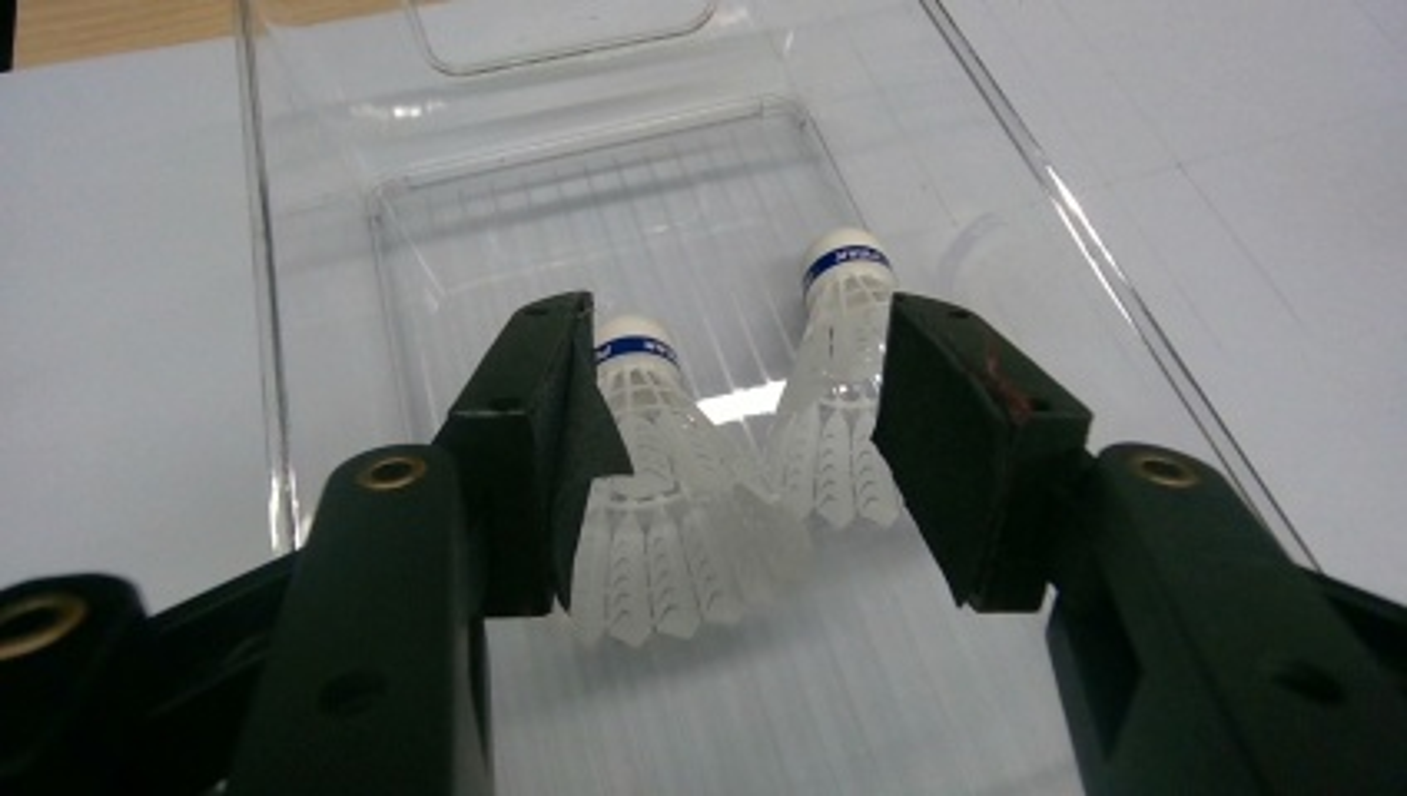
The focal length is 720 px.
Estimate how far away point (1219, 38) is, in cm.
28.2
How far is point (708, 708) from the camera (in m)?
0.173
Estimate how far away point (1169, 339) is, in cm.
22.4
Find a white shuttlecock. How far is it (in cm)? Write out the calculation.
Position in the image: (834, 479)
Edges: (827, 237), (835, 525)
Span in the image = √((835 - 827)² + (525 - 237)²) = 288 px
Real span ≈ 7.9 cm
Distance from the camera = focal length · real span / span in the image = 720 · 7.9 / 288 = 19.8 cm
